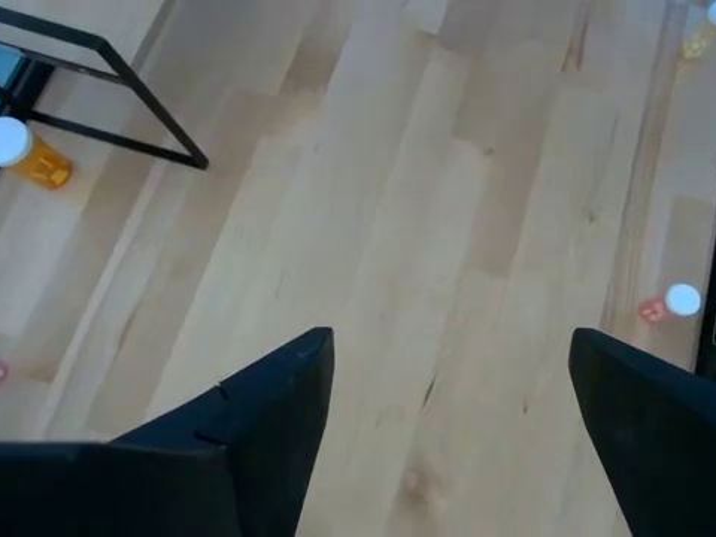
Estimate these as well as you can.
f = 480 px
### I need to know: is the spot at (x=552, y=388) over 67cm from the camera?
no

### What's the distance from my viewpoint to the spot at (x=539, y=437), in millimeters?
416mm

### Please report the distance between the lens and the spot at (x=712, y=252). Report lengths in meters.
0.450m

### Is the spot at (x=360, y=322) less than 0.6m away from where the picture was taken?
yes

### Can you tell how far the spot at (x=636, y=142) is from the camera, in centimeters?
48.2cm

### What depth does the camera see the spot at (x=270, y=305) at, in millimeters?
466mm

